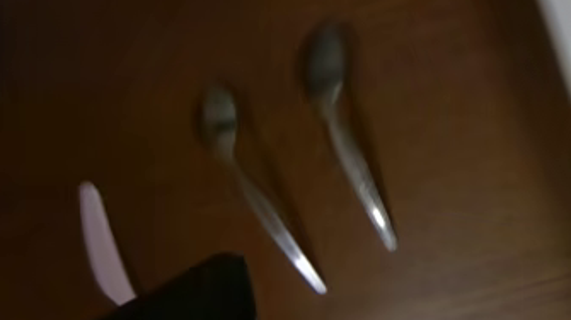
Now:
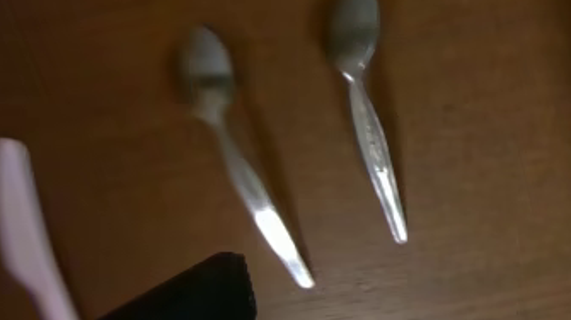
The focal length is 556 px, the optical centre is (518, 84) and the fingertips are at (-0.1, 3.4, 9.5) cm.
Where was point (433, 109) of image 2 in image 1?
[402, 132]
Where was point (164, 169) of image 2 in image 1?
[199, 201]
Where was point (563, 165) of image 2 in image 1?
[517, 173]
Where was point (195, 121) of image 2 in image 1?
[216, 160]
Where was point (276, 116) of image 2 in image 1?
[278, 150]
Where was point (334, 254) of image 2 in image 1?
[340, 263]
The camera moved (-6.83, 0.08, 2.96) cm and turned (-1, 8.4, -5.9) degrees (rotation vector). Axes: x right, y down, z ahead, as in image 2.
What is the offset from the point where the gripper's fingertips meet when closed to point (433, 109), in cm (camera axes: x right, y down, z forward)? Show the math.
Same point in image 1: (402, 132)
Lens distortion: small
Corrected for the turn = (402, 132) rotated by (1, -8.4, 5.9) degrees = (310, 107)
Shift in x = 310 - 433 = -123 px
Pixels from centre = 310 - 518 = -208 px
Depth = (focal length * move right - pixels from centre * move ahead) / shift = (556 * (-6.83) - (-208) * 2.96) / (-123) = (-3797.48 - (-615.68)) / (-123) = -3181.8 / (-123) = 25.9 cm
Right of the camera = (x - centre x) * depth / focal length = (433 - 518) * 25.9 / 556 = -4.0 cm
Down from the camera = (y - centre y) * depth / focal length = (109 - 84) * 25.9 / 556 = 1.2 cm
From the fingertips = (right, down, depth) - fingertips = (-4.0, 1.2, 25.9) - (-0.1, 3.4, 9.5) = (-3.9, -2.2, 16.4) cm
Between the fingers? no
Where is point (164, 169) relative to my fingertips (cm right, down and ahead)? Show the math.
Same point in image 1: (199, 201)
Lens distortion: small
Corrected for the turn = (199, 201) rotated by (1, -8.4, 5.9) degrees = (70, 161)
Shift in x = 70 - 164 = -94 px
Pixels from centre = 70 - 518 = -448 px
Depth = (focal length * move right - pixels from centre * move ahead) / shift = (556 * (-6.83) - (-448) * 2.96) / (-94) = (-3797.48 - (-1326.08)) / (-94) = -2471.4 / (-94) = 26.3 cm
Right of the camera ~ -17.0 cm
Down from the camera ~ 4.1 cm
From the fingertips = (right, down, depth) - fingertips = (-17.0, 4.1, 26.3) - (-0.1, 3.4, 9.5) = (-16.9, 0.7, 16.8) cm
Between the fingers? no
